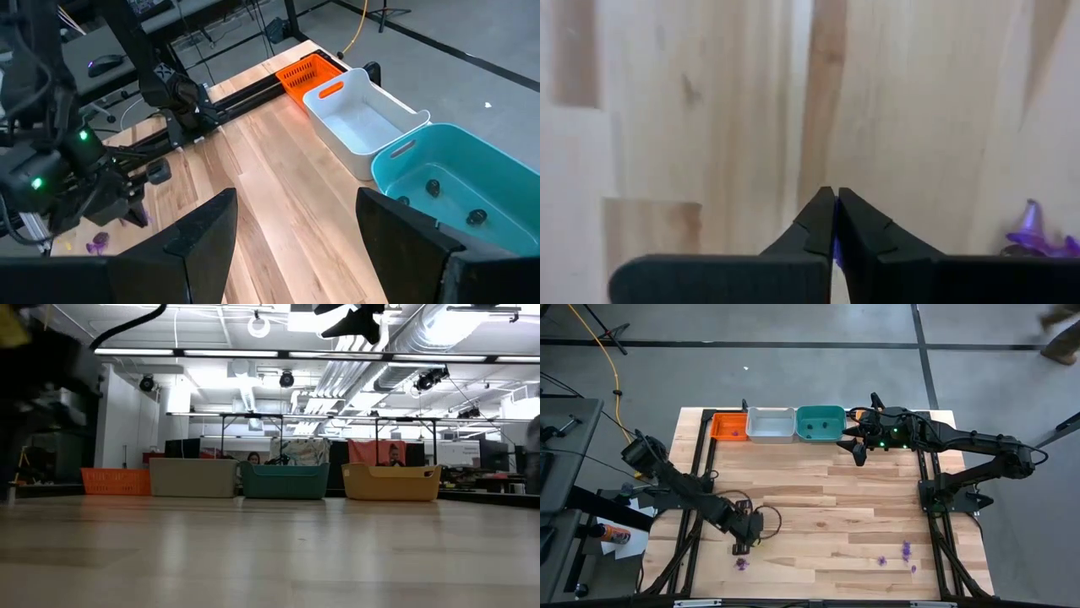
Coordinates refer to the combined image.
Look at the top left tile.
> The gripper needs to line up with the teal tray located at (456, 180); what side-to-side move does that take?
Right: 26.5 cm
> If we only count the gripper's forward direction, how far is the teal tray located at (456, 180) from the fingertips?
27.6 cm
